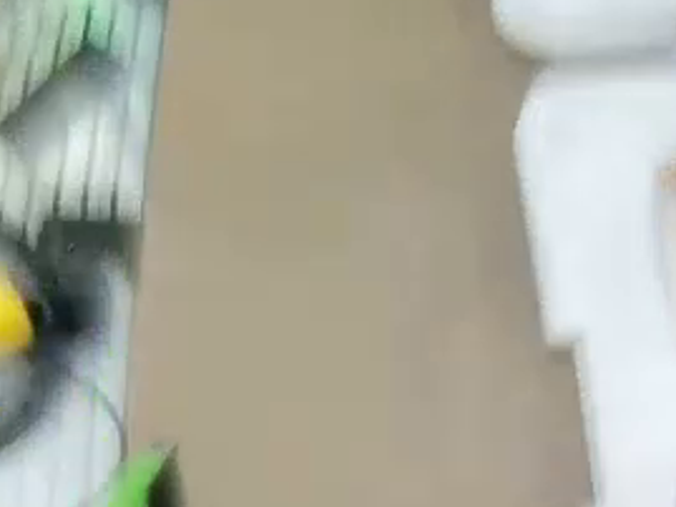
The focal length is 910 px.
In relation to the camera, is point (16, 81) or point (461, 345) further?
point (16, 81)

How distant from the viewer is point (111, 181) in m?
0.807

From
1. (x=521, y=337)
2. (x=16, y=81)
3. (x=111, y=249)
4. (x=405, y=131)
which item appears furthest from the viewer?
(x=16, y=81)

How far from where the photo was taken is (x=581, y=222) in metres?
0.541

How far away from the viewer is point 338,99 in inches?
24.58

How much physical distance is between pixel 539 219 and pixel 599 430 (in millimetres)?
129

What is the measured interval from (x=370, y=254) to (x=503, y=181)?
97 mm

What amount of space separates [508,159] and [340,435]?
20.7 centimetres

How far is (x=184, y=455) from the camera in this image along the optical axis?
0.528 metres

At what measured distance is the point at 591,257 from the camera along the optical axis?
0.530 meters

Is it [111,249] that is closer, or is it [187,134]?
[187,134]

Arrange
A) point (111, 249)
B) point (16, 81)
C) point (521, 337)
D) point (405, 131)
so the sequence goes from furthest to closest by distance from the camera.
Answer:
point (16, 81) > point (111, 249) > point (405, 131) > point (521, 337)

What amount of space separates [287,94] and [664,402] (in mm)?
329

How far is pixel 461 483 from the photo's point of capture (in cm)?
49.2

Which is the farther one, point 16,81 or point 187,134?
point 16,81

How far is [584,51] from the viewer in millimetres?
591

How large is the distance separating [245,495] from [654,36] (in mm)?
395

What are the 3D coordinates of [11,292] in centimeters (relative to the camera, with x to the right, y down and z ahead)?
(-27.9, 3.4, 74.7)

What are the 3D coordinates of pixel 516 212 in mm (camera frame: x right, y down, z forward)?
(111, -26, 561)

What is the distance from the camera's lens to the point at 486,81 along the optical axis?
610 mm

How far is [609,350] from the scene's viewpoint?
0.503m

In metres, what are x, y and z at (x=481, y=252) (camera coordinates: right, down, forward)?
(0.087, -0.001, 0.552)

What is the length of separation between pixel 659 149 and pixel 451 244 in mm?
147
